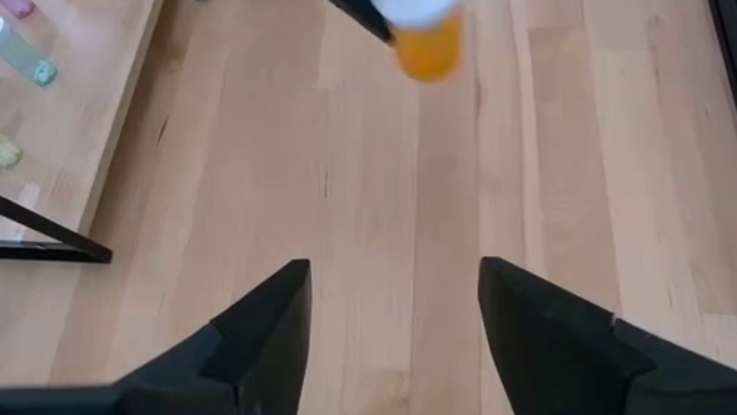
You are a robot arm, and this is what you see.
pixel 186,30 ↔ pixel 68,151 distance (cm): 17.8
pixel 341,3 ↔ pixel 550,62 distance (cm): 25.2
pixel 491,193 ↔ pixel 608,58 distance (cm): 15.8
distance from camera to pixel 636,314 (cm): 32.6
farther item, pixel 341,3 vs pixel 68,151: pixel 68,151
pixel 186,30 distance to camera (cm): 49.2
